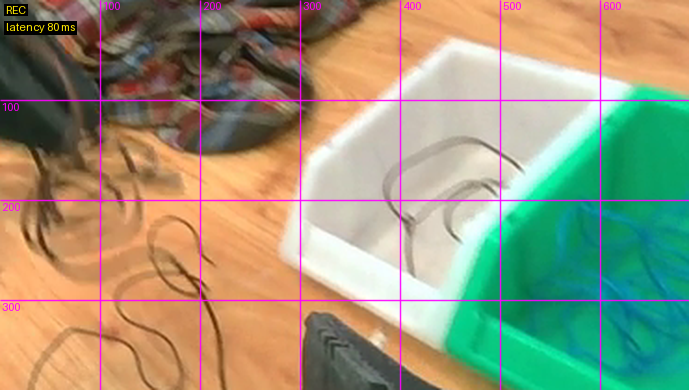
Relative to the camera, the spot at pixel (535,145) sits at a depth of 55.3 cm.
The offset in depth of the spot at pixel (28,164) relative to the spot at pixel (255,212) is 9.3 cm.
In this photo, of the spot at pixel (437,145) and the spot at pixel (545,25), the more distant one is the spot at pixel (545,25).
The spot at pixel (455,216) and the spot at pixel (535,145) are 6.8 cm apart.
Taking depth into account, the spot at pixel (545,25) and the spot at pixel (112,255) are 39.0 cm apart.
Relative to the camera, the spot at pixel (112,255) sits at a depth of 56.9 cm.
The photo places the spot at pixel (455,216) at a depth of 54.3 cm.
